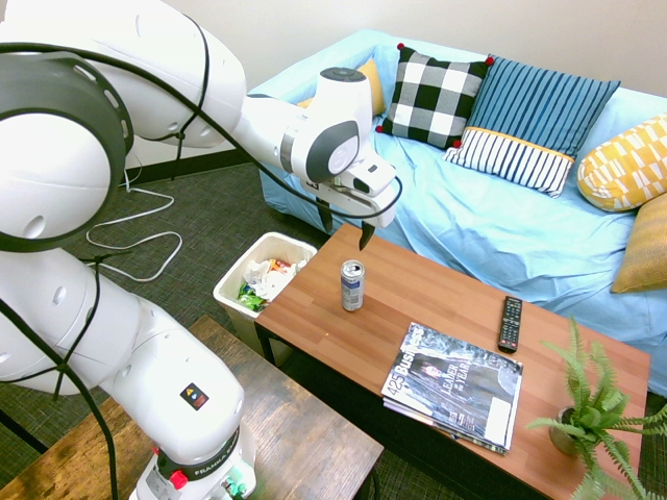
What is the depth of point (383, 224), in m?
0.729
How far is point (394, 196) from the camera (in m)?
0.713
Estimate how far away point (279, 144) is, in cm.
58.5
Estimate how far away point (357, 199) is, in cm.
73.3
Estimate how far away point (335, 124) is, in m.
0.573
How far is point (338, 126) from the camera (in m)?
0.573
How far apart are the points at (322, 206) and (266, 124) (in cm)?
26.3
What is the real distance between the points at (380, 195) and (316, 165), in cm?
16.1
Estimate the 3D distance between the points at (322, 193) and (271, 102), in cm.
21.9
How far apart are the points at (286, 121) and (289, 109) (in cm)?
2.5
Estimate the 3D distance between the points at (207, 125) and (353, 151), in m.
0.280
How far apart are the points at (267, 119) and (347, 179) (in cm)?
16.7
